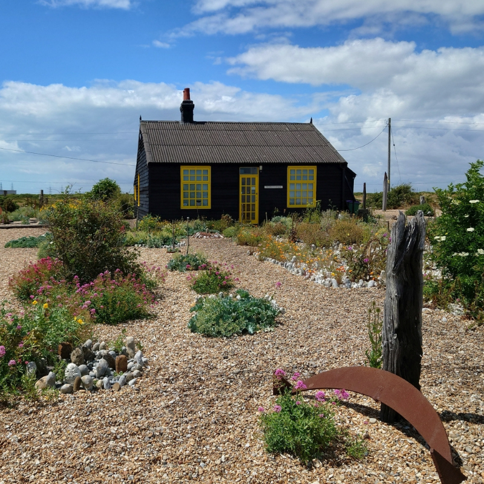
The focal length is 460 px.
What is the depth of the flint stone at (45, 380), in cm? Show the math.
Endpoints: (35, 387), (55, 373)
Actual size ~ 20.9 cm
Size in the image = sqrt((55 - 35)**2 + (387 - 373)**2) = 24 px
Depth = focal length * actual size / size in the image = 460 * 20.9 / 24 = 400.6 cm
